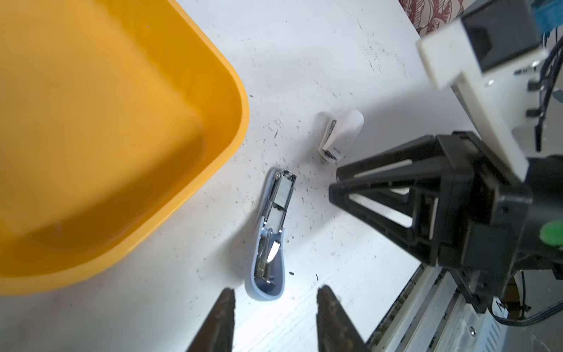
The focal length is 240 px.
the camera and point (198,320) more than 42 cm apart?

no

